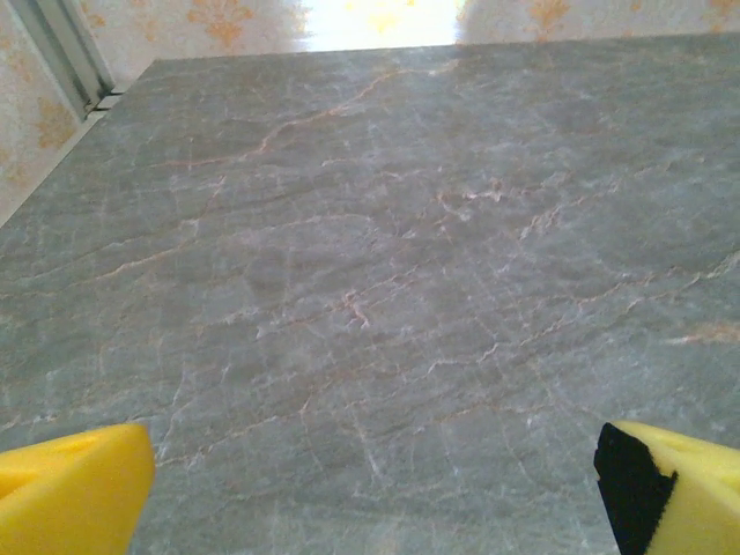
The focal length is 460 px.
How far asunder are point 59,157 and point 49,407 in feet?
0.834

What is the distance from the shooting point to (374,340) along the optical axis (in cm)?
20.0

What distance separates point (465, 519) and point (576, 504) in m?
0.037

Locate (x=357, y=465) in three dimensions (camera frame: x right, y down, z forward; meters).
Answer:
(-0.002, 0.068, 0.164)

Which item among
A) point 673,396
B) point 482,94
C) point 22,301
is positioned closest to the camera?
point 673,396

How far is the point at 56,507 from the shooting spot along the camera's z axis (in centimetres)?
6.8

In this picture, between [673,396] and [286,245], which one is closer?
[673,396]

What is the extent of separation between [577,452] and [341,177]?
0.645ft

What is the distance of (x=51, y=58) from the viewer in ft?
1.334

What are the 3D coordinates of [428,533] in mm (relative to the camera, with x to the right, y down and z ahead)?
(21, 84, 148)

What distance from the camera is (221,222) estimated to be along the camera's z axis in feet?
0.864

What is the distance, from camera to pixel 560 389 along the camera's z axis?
7.00 inches

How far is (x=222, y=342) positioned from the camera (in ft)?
0.676

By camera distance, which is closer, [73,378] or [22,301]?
[73,378]

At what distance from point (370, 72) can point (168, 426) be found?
1.044 ft

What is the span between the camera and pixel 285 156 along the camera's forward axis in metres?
0.305

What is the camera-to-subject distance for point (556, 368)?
0.604ft

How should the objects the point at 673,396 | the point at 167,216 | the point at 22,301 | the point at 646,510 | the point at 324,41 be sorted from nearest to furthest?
the point at 646,510, the point at 673,396, the point at 22,301, the point at 167,216, the point at 324,41

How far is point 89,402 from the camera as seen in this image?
19.1 cm

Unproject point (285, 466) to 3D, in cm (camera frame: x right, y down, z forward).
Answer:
(-2.9, 6.9, 16.6)

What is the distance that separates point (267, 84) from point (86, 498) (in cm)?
36.5

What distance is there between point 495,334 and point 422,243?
0.065 meters

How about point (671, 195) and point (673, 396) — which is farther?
point (671, 195)
